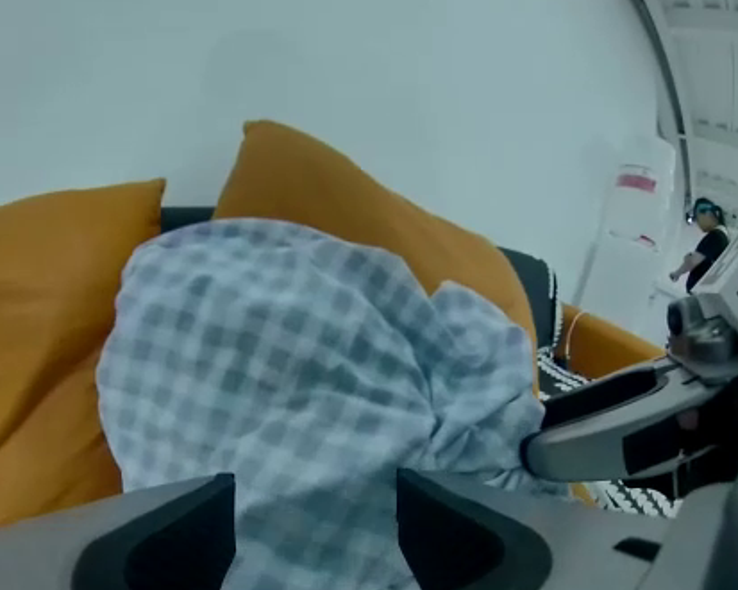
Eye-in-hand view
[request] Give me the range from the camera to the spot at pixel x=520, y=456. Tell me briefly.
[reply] Depth: 12.3 centimeters.
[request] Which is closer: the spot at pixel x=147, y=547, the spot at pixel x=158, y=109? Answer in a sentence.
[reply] Pretty sure it's the spot at pixel x=147, y=547.
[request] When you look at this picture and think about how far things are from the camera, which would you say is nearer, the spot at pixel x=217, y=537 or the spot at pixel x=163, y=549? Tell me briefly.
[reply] the spot at pixel x=163, y=549
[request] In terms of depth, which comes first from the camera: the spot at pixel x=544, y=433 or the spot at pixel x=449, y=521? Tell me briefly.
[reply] the spot at pixel x=449, y=521
